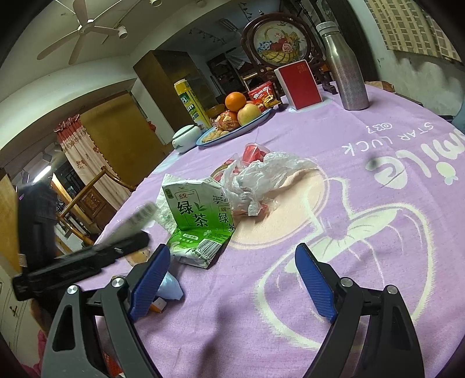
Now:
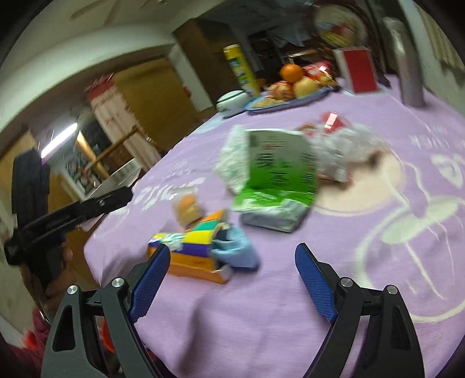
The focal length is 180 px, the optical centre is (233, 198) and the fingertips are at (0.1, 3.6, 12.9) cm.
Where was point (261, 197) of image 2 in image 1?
[186, 238]
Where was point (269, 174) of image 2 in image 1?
[192, 217]
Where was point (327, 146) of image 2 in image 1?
[233, 186]
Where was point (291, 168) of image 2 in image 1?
[207, 210]
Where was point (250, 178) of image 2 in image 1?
[178, 223]
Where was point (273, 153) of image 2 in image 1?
[188, 200]
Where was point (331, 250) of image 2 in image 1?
[237, 283]
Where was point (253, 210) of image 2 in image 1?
[175, 252]
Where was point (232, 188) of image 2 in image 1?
[169, 231]
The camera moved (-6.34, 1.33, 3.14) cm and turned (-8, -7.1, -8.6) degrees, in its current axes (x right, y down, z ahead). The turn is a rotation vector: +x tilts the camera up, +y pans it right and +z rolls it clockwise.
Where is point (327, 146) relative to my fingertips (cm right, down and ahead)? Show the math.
Match in image 1: (233, 186)
Lens distortion: too large to triangulate
Estimated depth ≈ 15.5 cm
Right of the camera ≈ 9.2 cm
Down from the camera ≈ -5.1 cm
Offset = (right, down, depth) − fingertips = (9.2, -5.1, 15.5) − (0.1, 3.6, 12.9) = (9.1, -8.7, 2.6) cm
Would the fingertips close on that exact spot? no
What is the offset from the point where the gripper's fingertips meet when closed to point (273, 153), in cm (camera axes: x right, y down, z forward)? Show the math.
Match in image 1: (188, 200)
Lens distortion: small
Corrected for the turn = (188, 200) rotated by (8, 7.1, 8.6) degrees = (213, 170)
Shift in x = 213 − 273 = -60 px
Pixels from centre = 213 − 233 = -20 px
Depth = (focal length × move right − pixels from centre × move ahead) / shift = (180 × (-6.34) − (-20) × 3.14) / (-60) = (-1141.2 − (-62.8)) / (-60) = -1078.4 / (-60) = 18.0 cm
Right of the camera ≈ 4.2 cm
Down from the camera ≈ -4.7 cm
Offset = (right, down, depth) − fingertips = (4.2, -4.7, 18.0) − (0.1, 3.6, 12.9) = (4.1, -8.3, 5.1) cm
Would the fingertips close on that exact spot? no
